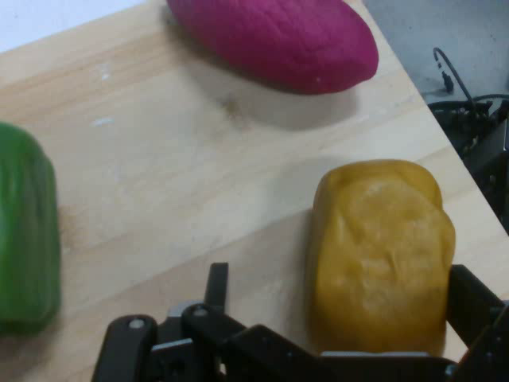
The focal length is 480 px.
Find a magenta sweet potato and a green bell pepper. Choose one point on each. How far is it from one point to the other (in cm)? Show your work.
Magenta sweet potato: at (279, 40), depth ≈ 22.1 cm
Green bell pepper: at (24, 239), depth ≈ 16.4 cm
Difference in the image plane ≈ 12.3 cm
Depth difference = 22.1 - 16.4 = 5.7 cm
Total distance = sqrt(difference in the image plane^2 + depth difference^2) = sqrt(12.3^2 + 5.7^2) = 13.6 cm
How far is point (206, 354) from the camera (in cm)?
12.3
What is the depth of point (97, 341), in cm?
21.3
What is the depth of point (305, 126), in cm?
25.1
